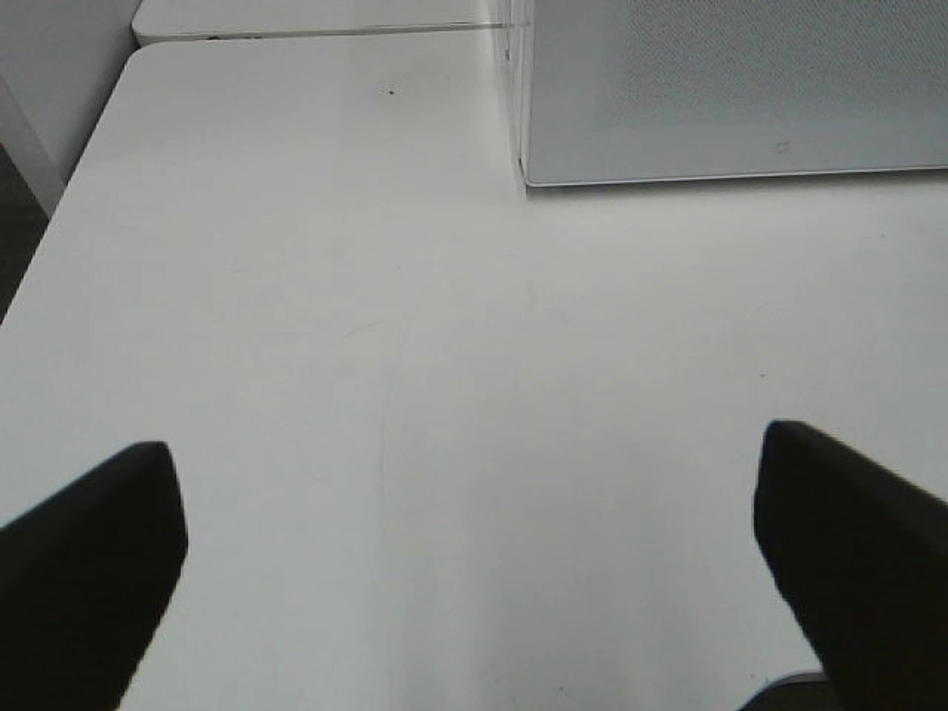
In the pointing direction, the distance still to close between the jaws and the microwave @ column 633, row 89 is 0.39 meters.
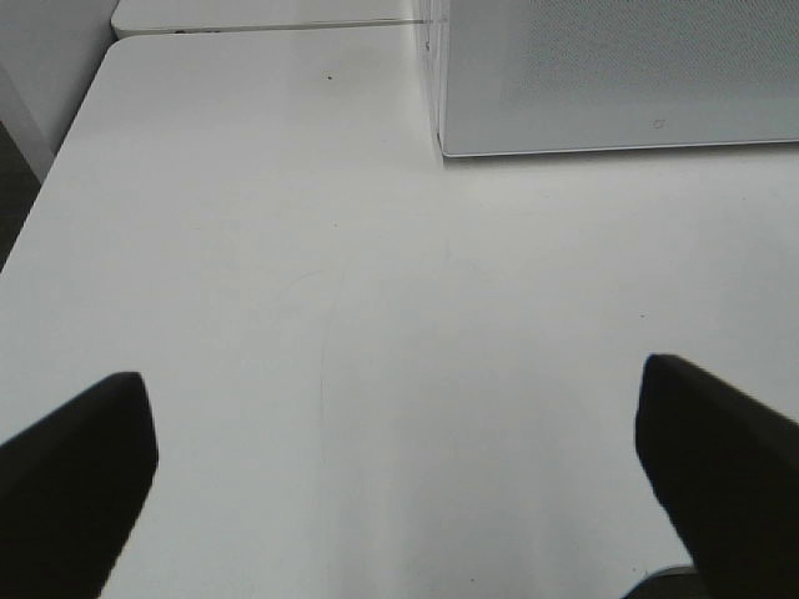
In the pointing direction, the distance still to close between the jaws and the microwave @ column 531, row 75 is 0.39 meters.
